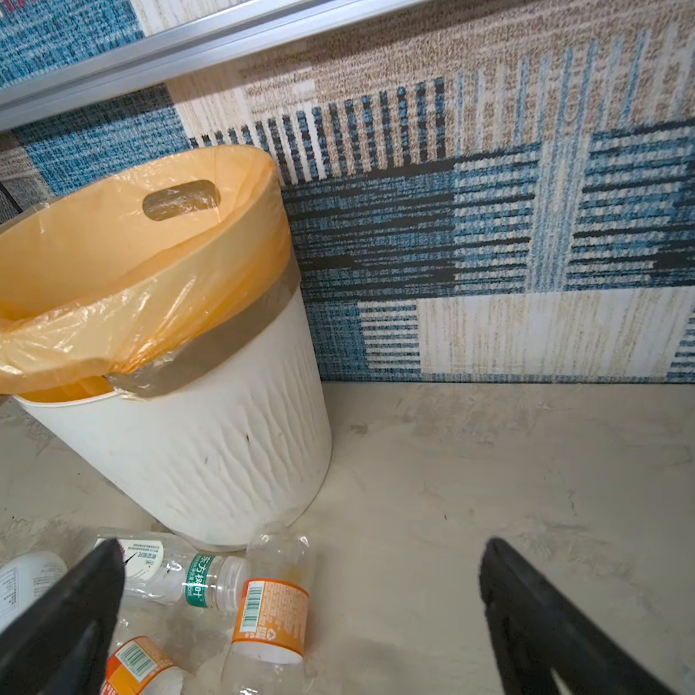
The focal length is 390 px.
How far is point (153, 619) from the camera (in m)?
0.375
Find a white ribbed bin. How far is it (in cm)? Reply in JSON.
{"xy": [219, 452], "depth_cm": 30.0}
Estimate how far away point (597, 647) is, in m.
0.063
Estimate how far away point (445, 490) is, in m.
0.391
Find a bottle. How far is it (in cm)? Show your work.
Location: (265, 669)
Opposite edges: (239, 609), (306, 623)
Apparent size = √((306 − 239)² + (623 − 609)²) = 68 px
Actual size ≈ 5.3 cm
Distance from the camera = focal length × actual size ÷ apparent size = 390 × 5.3 ÷ 68 = 30.4 cm
